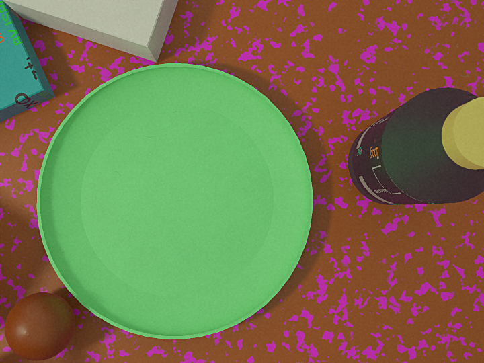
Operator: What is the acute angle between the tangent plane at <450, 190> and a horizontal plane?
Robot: 61 deg
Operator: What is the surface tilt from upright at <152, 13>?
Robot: 90 deg
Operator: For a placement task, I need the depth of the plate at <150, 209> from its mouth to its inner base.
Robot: 1.3 centimetres
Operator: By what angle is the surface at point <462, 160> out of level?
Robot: 89 deg
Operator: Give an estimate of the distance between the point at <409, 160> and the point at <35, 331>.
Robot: 24.0 centimetres
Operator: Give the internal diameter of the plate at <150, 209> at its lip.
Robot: 18.1 centimetres
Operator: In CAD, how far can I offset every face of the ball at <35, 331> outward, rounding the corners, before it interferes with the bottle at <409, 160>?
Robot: 20.8 centimetres
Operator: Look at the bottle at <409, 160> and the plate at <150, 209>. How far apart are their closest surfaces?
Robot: 2.9 centimetres
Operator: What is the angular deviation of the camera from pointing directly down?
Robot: 3 deg
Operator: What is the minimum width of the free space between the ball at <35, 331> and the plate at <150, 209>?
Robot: 0.6 centimetres
